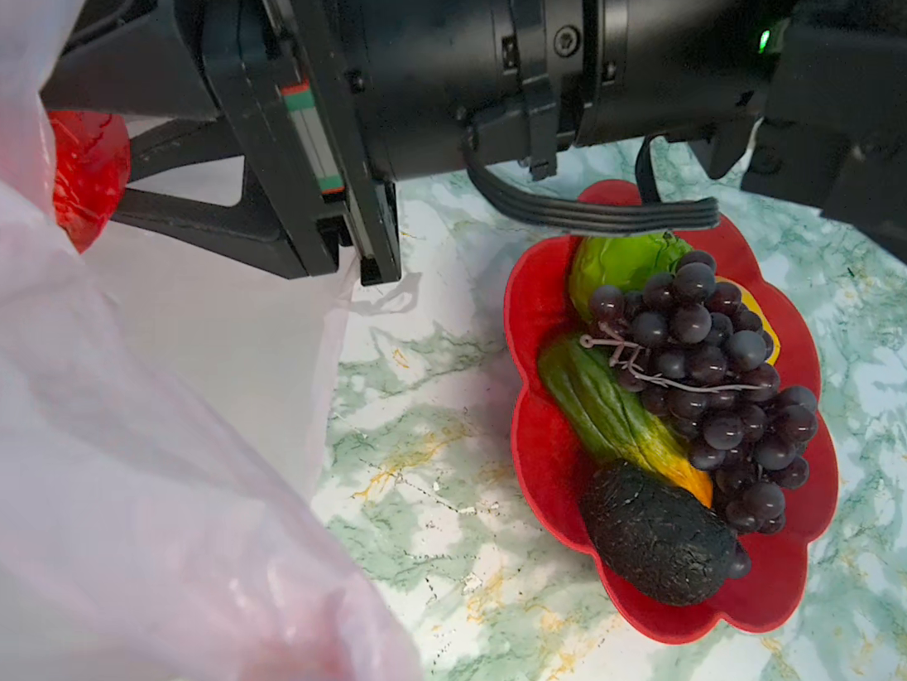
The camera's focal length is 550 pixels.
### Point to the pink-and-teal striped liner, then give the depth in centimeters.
Not visible

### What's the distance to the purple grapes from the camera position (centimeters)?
27.0

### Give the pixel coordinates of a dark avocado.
(657,542)

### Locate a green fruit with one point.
(617,262)

